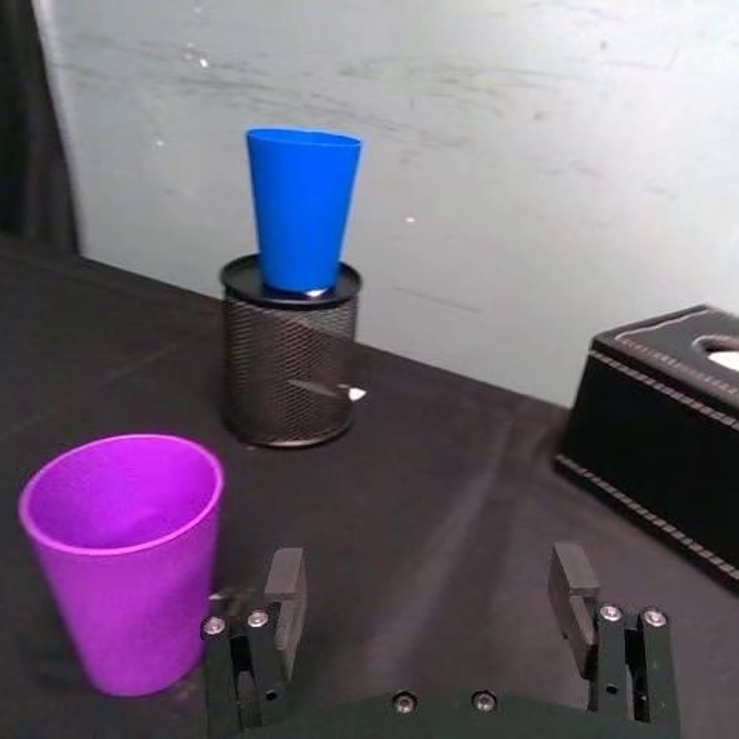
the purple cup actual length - 9.3 centimeters
